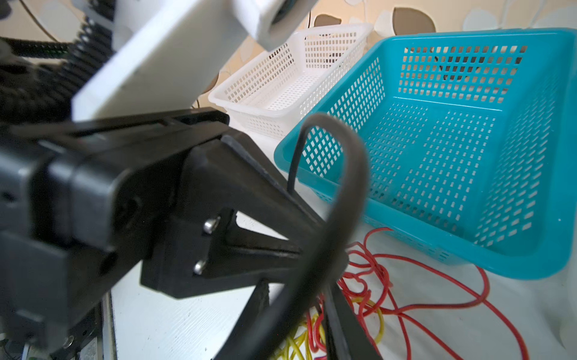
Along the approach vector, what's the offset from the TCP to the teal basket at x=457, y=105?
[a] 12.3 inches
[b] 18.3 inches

a

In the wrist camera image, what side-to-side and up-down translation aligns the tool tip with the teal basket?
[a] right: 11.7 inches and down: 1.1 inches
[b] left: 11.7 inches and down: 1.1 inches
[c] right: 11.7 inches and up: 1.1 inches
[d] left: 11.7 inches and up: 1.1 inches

c

